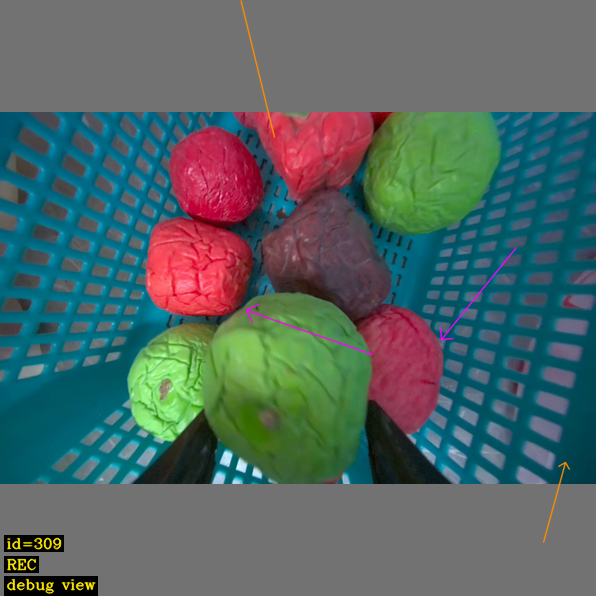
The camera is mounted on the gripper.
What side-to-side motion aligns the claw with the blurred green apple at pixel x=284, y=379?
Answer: My estimate is 0.3 centimetres left.
